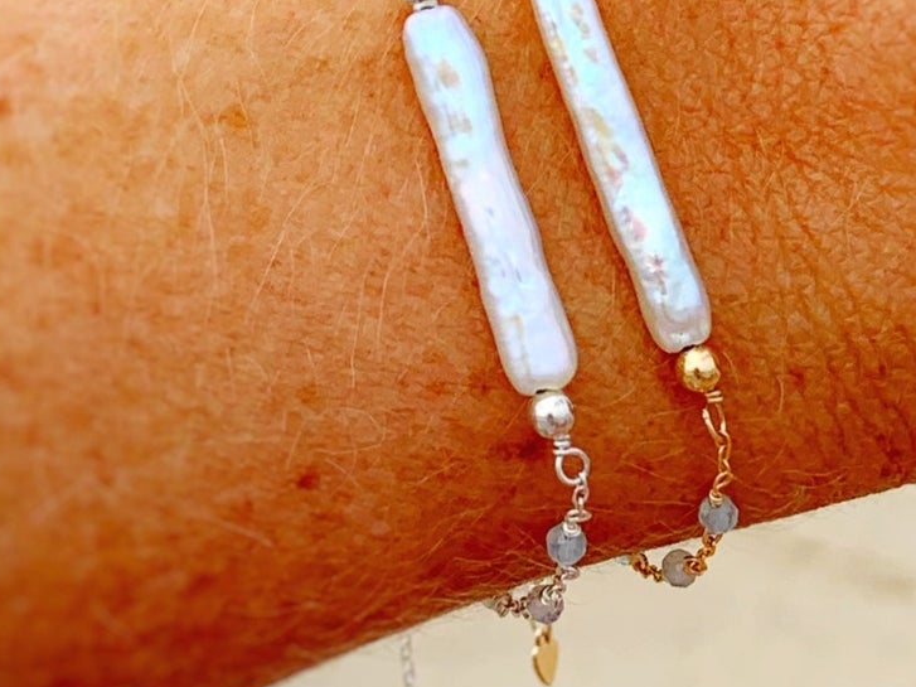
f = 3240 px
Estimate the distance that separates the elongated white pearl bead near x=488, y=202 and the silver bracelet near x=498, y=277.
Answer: 0.6 cm
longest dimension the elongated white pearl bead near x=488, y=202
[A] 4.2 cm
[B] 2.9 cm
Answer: [B]
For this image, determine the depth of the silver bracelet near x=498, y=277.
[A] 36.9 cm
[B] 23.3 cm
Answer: [B]
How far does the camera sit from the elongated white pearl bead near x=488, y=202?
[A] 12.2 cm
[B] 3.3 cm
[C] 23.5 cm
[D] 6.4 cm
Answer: [C]
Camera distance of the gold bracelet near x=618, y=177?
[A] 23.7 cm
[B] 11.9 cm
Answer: [A]
